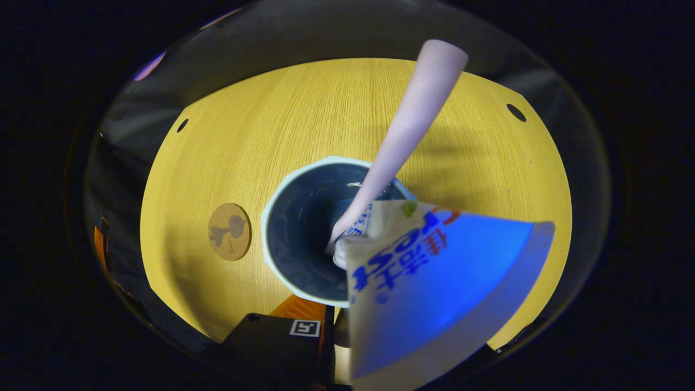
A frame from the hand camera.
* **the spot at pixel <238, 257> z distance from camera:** 177 mm
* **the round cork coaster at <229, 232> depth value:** 186 mm
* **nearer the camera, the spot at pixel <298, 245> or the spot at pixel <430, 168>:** the spot at pixel <298, 245>
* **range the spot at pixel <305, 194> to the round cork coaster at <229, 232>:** 161 mm
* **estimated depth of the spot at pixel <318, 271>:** 98 mm
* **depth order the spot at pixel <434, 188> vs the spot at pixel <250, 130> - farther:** the spot at pixel <250, 130>
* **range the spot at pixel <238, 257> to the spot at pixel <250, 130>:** 215 mm
